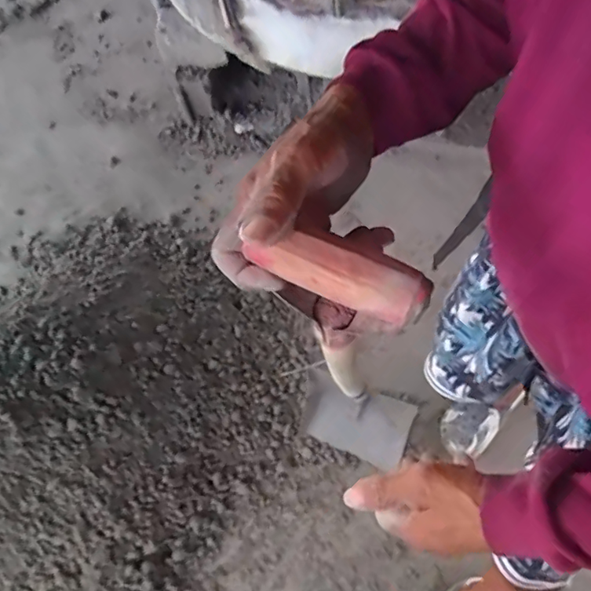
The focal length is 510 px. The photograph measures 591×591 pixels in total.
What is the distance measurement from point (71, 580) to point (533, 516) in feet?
3.771

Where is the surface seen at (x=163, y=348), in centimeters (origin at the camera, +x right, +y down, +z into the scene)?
(-31.0, 12.5, 126.5)

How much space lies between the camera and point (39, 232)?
1.691 m

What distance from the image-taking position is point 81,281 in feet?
4.529

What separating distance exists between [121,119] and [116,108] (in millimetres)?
76

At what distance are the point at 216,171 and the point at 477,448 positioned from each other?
1214 mm

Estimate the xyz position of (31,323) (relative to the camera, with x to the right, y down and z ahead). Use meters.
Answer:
(-0.576, 0.060, 1.187)

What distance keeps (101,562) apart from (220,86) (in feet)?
4.580

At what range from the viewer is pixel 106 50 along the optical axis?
214.7 cm

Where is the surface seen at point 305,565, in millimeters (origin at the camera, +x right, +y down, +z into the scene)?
(26, 593, 1164)

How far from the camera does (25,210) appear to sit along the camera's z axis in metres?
1.738

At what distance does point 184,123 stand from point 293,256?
1747mm

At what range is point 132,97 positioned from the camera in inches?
78.41

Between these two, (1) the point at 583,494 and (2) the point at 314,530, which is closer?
(1) the point at 583,494

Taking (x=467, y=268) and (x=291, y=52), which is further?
(x=291, y=52)

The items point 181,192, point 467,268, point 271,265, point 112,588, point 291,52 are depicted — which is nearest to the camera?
point 271,265

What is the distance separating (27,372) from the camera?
44.67 inches

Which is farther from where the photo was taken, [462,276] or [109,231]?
[109,231]

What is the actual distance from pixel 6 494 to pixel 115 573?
0.915 ft

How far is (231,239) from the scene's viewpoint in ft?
1.068

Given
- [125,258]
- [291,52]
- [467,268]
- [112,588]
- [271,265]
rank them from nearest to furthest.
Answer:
[271,265] < [467,268] < [291,52] < [112,588] < [125,258]

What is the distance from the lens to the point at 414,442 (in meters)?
1.209

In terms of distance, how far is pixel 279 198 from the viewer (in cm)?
27.8
